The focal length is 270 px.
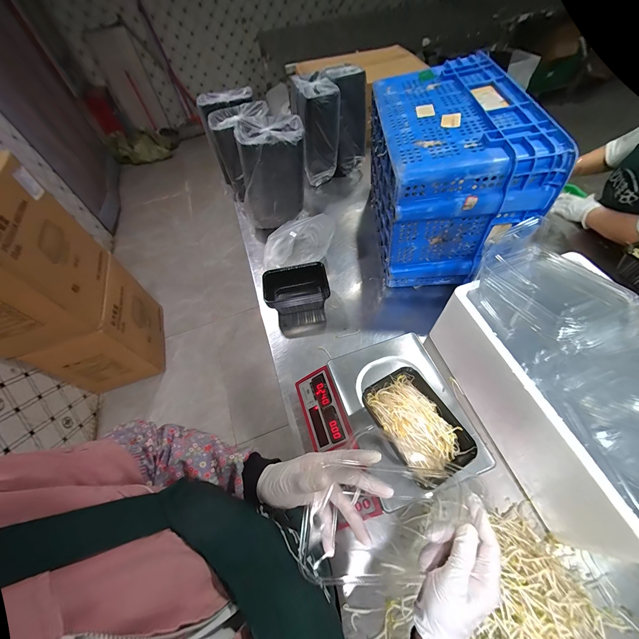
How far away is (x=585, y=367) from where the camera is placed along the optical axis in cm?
53.3

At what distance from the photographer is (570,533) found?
0.464 m

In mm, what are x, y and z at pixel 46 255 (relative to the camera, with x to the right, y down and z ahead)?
(-977, -230, 961)

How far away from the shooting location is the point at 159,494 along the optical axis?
0.825ft

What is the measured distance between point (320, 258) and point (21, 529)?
784mm

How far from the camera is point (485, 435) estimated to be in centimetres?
60.5

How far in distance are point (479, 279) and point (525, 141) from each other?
0.884 feet

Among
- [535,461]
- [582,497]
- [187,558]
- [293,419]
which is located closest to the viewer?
[187,558]

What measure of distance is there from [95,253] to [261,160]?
102.3cm

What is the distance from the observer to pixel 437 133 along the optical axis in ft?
1.975

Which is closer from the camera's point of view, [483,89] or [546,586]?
[546,586]

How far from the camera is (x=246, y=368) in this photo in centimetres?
156.6

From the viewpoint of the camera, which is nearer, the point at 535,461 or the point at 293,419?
the point at 535,461

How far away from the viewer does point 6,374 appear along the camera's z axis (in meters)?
1.091

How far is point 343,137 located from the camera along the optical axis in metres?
1.054

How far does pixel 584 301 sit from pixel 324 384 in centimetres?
48.2

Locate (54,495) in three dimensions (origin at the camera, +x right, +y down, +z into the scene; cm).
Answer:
(-19.7, 13.1, 20.0)

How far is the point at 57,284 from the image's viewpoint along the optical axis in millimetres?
991

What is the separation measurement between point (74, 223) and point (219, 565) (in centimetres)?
148.2

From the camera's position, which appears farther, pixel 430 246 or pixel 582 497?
pixel 430 246

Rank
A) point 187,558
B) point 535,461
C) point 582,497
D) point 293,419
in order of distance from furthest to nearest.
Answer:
1. point 293,419
2. point 535,461
3. point 582,497
4. point 187,558

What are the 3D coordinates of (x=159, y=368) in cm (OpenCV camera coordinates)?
(-89.9, 27.5, 151.6)

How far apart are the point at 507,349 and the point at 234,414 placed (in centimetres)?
133.1
